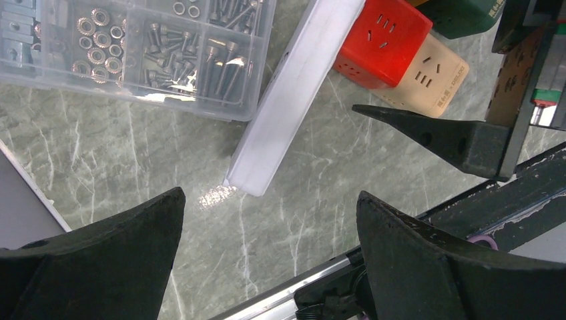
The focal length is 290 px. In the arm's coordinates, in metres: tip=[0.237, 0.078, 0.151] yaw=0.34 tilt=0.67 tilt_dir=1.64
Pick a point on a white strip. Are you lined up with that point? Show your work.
White strip: pixel (293, 101)
Going straight down, the gripper lands at: (256, 164)
Error right in the image ≈ 0.028 m
Error up in the image ≈ 0.045 m
Image right, in the arm's axes = (cos(yaw), sin(yaw)) = (cos(0.34), sin(0.34)) = (0.943, 0.333)
Image up, in the arm's axes = (-sin(yaw), cos(yaw)) = (-0.333, 0.943)
Move = error right · image right + error up · image up = 0.028 · (0.943, 0.333) + 0.045 · (-0.333, 0.943) = (0.011, 0.052) m
New position = tip + move = (0.237, 0.078) + (0.011, 0.052) = (0.248, 0.130) m
Distance to move = √(0.011² + 0.052²) = 0.053 m
Lined up (within 0.02 m)? 0.053 ≥ 0.02, so no
